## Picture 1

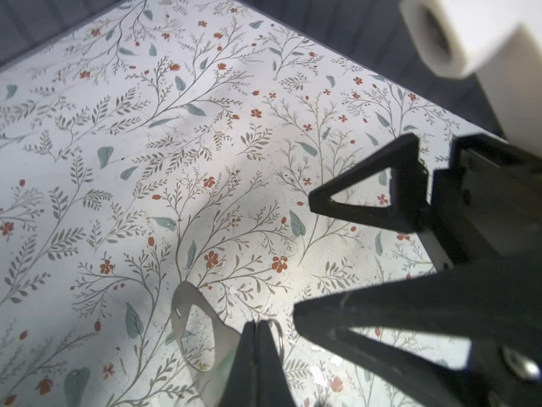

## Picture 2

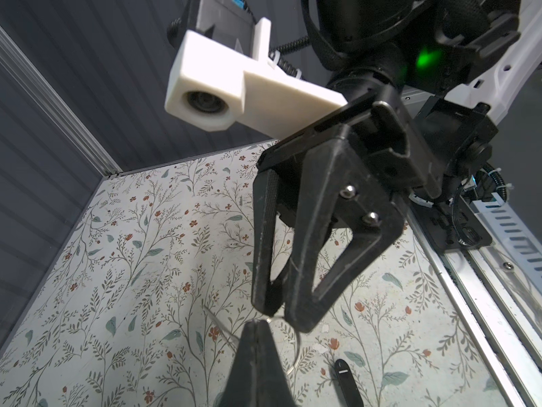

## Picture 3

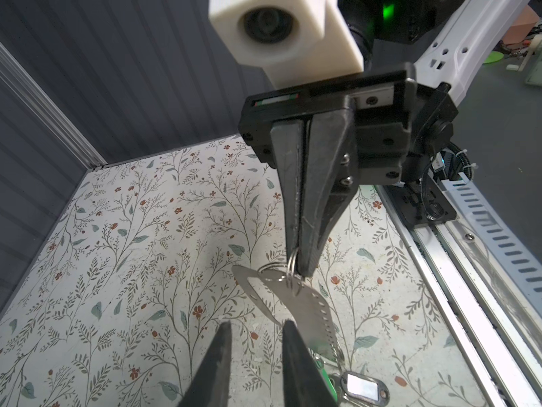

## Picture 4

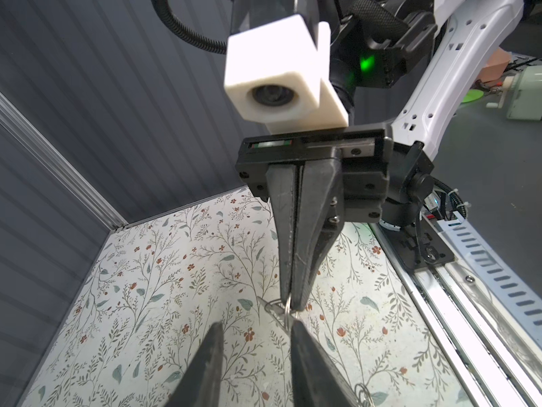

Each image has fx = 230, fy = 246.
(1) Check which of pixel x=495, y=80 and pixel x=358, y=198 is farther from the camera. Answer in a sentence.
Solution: Of the two, pixel x=495, y=80 and pixel x=358, y=198, the farther is pixel x=495, y=80.
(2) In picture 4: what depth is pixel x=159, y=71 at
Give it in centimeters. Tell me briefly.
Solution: Pixel x=159, y=71 has a depth from the camera of 51.2 cm.
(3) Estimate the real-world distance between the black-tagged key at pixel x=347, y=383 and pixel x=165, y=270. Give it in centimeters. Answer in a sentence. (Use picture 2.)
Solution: The vector from the black-tagged key at pixel x=347, y=383 to pixel x=165, y=270 has a length of 32.3 cm.
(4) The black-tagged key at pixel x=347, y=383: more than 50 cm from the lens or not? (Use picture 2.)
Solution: no
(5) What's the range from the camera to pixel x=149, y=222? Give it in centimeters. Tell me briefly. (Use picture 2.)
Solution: The picture puts pixel x=149, y=222 at a depth of 49.1 cm.
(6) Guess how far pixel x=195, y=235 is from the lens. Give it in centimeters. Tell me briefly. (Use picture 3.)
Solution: The picture puts pixel x=195, y=235 at a depth of 42.2 cm.
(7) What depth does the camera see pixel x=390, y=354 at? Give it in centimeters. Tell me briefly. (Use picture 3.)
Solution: The picture puts pixel x=390, y=354 at a depth of 27.1 cm.
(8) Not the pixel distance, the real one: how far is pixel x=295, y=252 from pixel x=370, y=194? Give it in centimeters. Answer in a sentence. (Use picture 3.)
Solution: The real-world distance between pixel x=295, y=252 and pixel x=370, y=194 is approximately 33.3 cm.
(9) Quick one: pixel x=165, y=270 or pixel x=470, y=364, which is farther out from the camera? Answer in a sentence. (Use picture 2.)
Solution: Depth comparison of pixel x=470, y=364 and pixel x=165, y=270: the farther is pixel x=165, y=270.
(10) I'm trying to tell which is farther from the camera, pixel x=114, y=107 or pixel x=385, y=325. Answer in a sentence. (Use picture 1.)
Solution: Ranking pixel x=114, y=107 and pixel x=385, y=325 by depth, the farther comes out as pixel x=114, y=107.
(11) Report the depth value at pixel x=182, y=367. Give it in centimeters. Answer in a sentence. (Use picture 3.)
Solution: The estimated depth of pixel x=182, y=367 from the camera is 29.4 cm.
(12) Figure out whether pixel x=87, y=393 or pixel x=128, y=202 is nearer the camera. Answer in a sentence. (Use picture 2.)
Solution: From the camera's viewpoint, the closer of pixel x=128, y=202 and pixel x=87, y=393 is pixel x=87, y=393.
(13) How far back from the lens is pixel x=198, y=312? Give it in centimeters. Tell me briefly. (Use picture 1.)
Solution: The distance from the camera to pixel x=198, y=312 is 22.4 cm.
